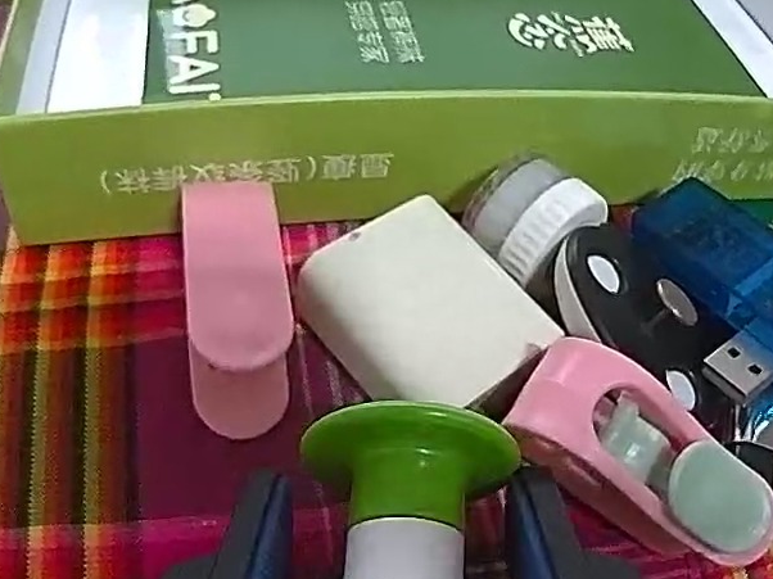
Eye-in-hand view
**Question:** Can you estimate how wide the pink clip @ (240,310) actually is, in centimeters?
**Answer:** ~1.7 centimeters.

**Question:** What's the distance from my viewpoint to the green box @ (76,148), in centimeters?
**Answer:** ~13.9 centimeters.

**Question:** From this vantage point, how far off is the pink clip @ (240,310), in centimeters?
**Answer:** ~12.9 centimeters.

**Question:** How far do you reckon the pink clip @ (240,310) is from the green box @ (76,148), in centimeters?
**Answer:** ~4.7 centimeters.

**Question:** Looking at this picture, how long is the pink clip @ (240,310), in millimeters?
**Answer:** ~48 millimeters.

